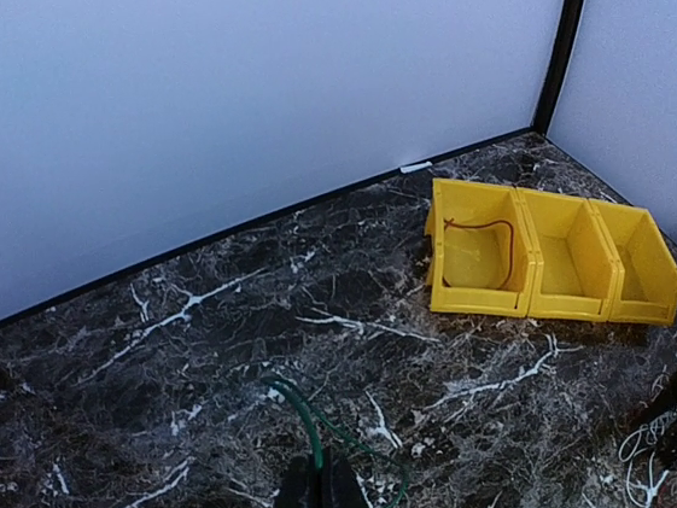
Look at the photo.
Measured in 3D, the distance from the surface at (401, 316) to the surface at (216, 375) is 9 inches.
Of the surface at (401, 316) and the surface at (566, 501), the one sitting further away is the surface at (401, 316).
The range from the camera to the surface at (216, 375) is 17 inches.
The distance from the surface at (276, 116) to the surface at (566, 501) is 23 inches.
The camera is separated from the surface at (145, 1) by 14 inches.
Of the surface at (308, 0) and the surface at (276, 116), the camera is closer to the surface at (308, 0).
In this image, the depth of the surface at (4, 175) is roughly 14 inches.
